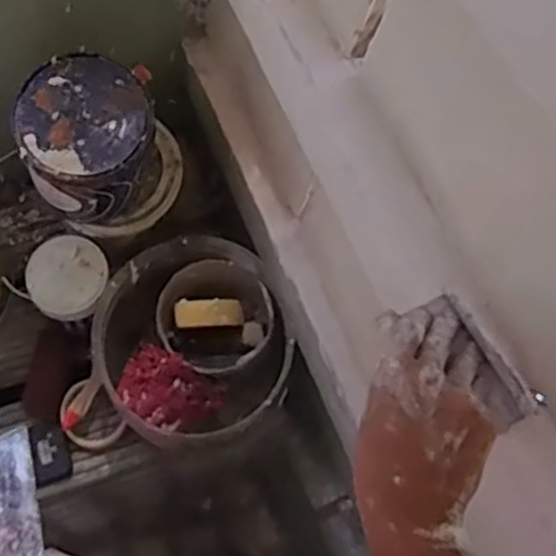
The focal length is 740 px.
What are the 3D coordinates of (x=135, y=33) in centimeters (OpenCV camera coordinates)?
(-18.4, -31.3, 91.3)

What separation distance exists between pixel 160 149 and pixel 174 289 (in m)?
0.186

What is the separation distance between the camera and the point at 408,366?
1.549ft

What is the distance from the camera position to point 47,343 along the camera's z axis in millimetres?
1017

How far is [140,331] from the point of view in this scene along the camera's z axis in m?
1.033

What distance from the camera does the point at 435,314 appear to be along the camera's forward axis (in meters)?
0.554

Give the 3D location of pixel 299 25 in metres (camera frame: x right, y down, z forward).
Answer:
(0.016, -0.222, 0.650)

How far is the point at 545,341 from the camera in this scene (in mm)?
535

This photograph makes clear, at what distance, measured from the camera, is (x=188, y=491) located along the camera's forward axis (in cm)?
149.2

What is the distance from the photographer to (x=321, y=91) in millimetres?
635

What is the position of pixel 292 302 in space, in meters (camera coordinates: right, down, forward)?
(0.011, 0.027, 0.875)

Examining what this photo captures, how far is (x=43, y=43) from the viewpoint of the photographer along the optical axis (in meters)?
0.860

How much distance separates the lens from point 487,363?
0.540m
